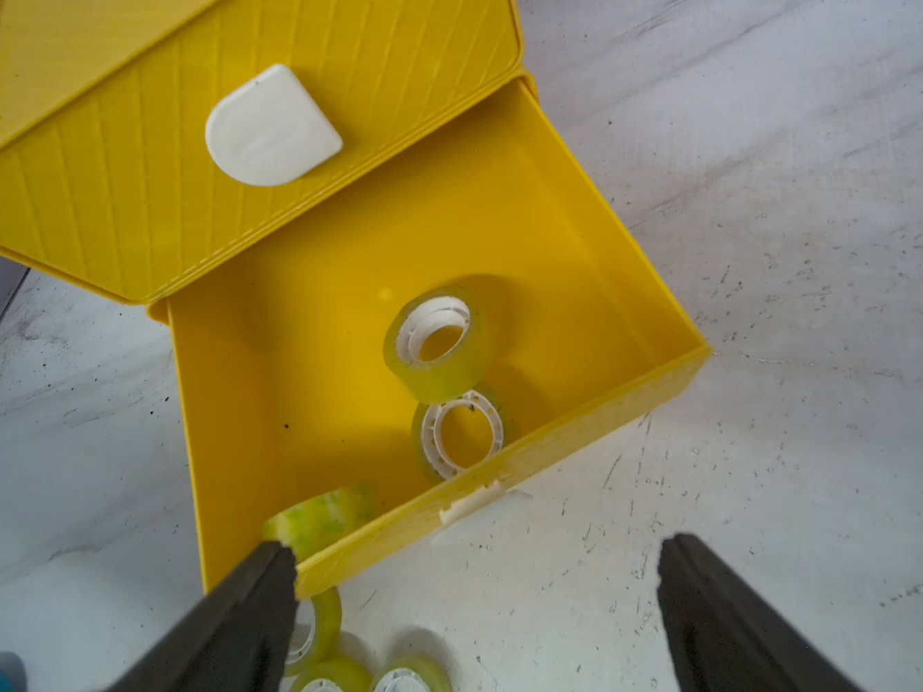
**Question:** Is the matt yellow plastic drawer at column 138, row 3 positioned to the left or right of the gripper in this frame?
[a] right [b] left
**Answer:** b

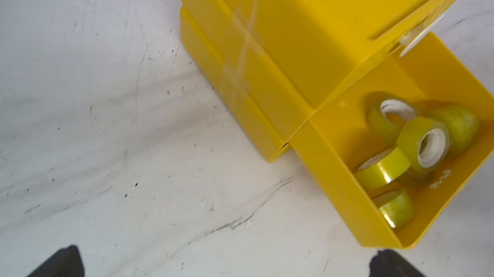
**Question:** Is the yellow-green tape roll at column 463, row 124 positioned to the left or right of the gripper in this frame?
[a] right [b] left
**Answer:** a

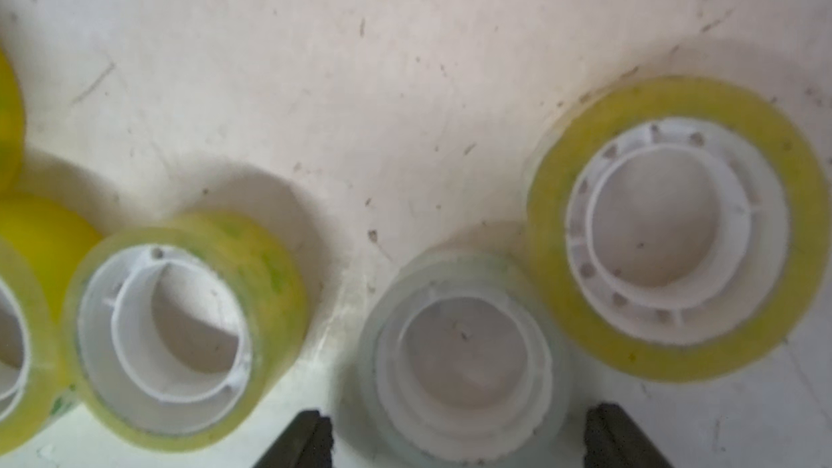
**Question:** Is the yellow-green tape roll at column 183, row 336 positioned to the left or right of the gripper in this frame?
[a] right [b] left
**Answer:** b

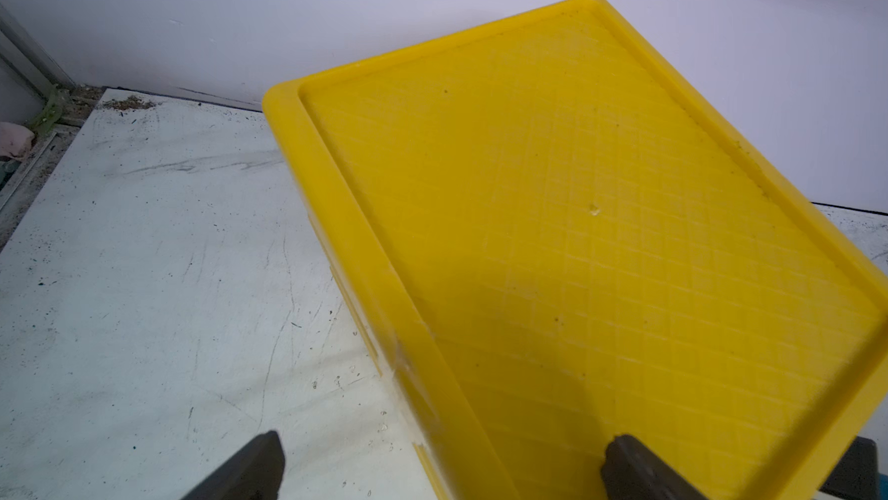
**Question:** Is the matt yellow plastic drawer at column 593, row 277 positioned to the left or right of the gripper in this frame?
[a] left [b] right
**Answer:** b

